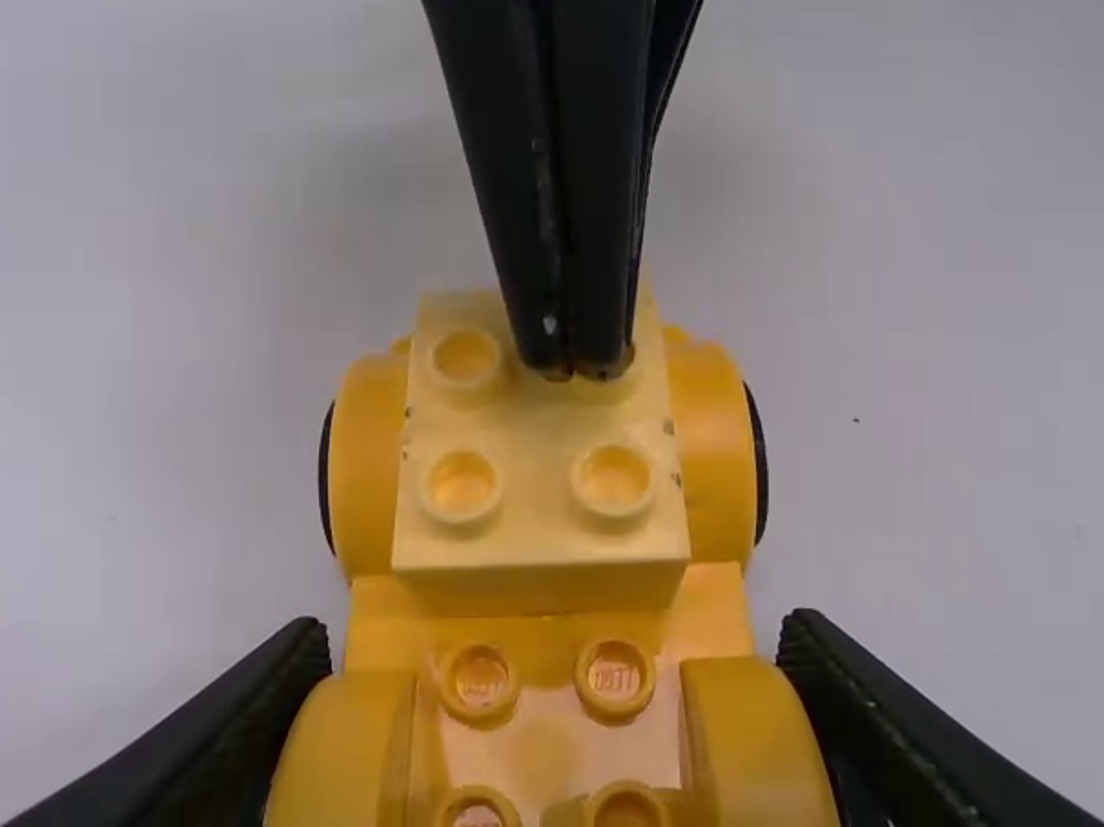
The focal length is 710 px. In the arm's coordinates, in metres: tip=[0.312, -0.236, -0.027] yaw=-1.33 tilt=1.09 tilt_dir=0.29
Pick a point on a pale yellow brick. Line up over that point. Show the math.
Pale yellow brick: pixel (547, 514)
Going straight down, the gripper lands at: (554, 654)
Offset right in the picture ≈ 0.002 m
Offset up in the picture ≈ 0.007 m
Picture right, in the arm's axes = (cos(yaw), sin(yaw)) = (cos(-1.33), sin(-1.33)) = (0.238, -0.971)
Picture up, in the arm's axes = (-sin(yaw), cos(yaw)) = (0.971, 0.238)
Move = offset right * picture right + offset up * picture up = 0.002 * (0.238, -0.971) + 0.007 * (0.971, 0.238) = (0.007, 0.000) m
Goal = tip + move = (0.312, -0.236) + (0.007, 0.000) = (0.319, -0.236) m
Length of the move = sqrt(0.007^2 + 0.000^2) = 0.007 m
Already lined up (within 0.02 m)? 0.007 < 0.02, so yes
